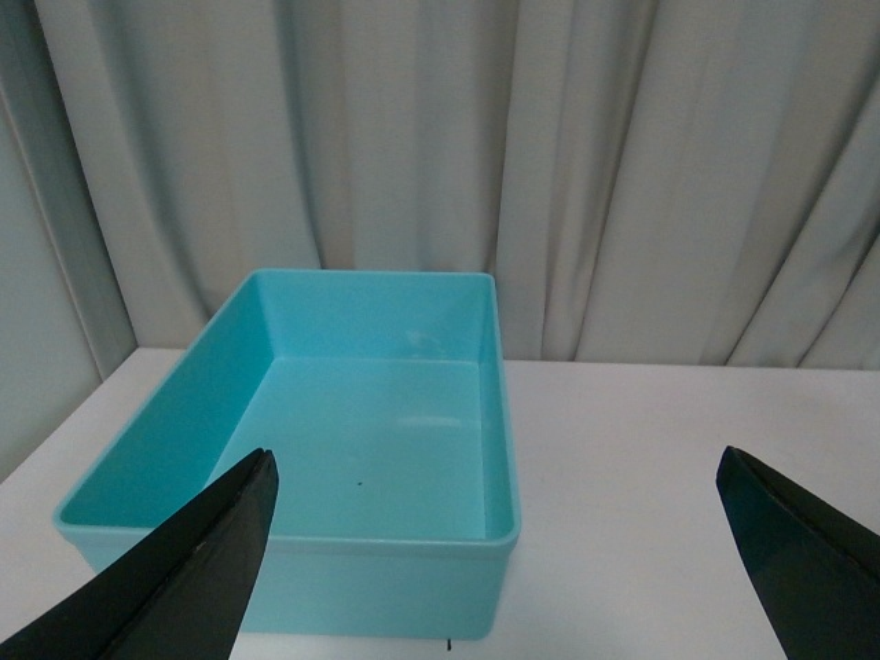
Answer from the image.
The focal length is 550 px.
Question: How far must I push the gripper forward so the fingertips line up with the open teal box located at [290, 585] (millimetres)?
Answer: 107 millimetres

Question: Estimate the sideways and vertical offset of the open teal box located at [290, 585] from the gripper's line of sight. (Unit: millimetres)
Answer: 87 millimetres left / 188 millimetres down

